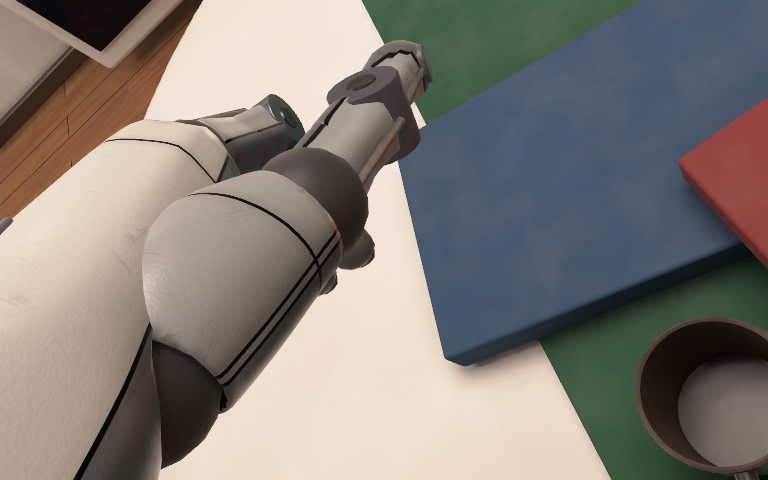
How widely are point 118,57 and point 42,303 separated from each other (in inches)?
107.19

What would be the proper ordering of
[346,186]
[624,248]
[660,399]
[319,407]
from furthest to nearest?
[319,407], [624,248], [660,399], [346,186]

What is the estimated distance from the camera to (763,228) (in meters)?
0.41

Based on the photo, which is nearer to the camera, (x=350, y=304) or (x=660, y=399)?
(x=660, y=399)

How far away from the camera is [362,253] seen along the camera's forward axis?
19.0 cm

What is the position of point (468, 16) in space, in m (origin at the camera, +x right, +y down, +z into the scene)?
(0.086, -0.227, 0.691)

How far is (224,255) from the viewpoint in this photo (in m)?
0.10

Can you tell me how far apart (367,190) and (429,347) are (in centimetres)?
47.2

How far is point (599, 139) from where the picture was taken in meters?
0.52

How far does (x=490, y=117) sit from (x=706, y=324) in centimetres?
26.9

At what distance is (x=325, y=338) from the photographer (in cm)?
66.6

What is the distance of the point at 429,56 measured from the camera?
70.4cm

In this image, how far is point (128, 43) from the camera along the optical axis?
2.51 meters

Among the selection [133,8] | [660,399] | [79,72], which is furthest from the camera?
[79,72]

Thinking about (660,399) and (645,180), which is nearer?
(660,399)

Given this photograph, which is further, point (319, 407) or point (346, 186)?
point (319, 407)

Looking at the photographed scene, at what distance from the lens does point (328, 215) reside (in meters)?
0.12

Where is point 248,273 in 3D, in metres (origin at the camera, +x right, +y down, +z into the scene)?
(-0.020, 0.005, 0.103)

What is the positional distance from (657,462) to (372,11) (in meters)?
0.56

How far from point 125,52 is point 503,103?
90.29 inches

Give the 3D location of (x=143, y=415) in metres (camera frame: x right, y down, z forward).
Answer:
(-0.030, 0.022, 0.084)

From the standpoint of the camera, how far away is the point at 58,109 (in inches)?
115.95

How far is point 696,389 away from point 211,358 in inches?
17.15
